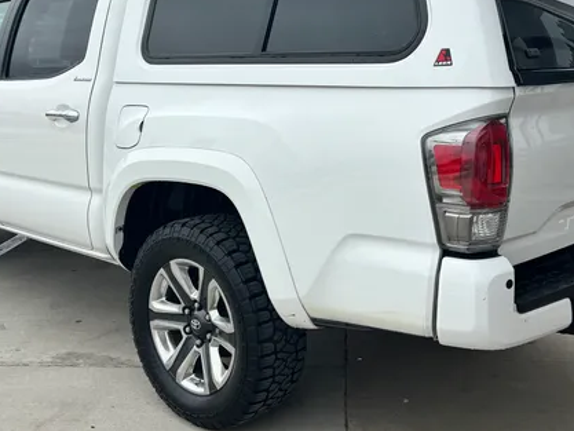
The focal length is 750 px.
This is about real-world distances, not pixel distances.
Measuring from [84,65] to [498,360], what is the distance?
8.31 feet

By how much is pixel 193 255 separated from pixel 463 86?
1.29 metres

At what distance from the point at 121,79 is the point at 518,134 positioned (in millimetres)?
1811

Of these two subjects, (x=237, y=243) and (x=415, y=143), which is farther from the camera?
(x=237, y=243)

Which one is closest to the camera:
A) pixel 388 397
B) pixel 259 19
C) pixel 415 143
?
pixel 415 143

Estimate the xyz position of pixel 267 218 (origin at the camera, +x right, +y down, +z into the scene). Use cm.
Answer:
(-7, 1, 271)

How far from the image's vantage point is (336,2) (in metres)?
2.65

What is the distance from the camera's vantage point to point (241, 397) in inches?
116

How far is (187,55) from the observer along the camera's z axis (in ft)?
10.2

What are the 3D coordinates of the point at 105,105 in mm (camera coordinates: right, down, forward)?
(-833, -505, 3412)

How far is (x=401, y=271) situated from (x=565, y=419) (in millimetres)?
1408

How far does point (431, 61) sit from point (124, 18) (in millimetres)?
1680

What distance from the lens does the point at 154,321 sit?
129 inches

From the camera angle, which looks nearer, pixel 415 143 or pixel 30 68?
pixel 415 143

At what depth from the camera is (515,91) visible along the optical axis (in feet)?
7.49

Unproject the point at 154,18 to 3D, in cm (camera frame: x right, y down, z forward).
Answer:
(-59, -88, 331)

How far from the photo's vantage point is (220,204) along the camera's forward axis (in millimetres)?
3202

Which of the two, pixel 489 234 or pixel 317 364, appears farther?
pixel 317 364

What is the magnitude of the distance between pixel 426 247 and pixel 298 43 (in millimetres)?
898

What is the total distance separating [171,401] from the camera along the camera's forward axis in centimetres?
324

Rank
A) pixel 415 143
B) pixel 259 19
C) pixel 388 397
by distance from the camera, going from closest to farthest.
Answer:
1. pixel 415 143
2. pixel 259 19
3. pixel 388 397

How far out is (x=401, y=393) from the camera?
3.55m

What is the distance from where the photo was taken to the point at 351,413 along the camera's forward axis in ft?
11.0
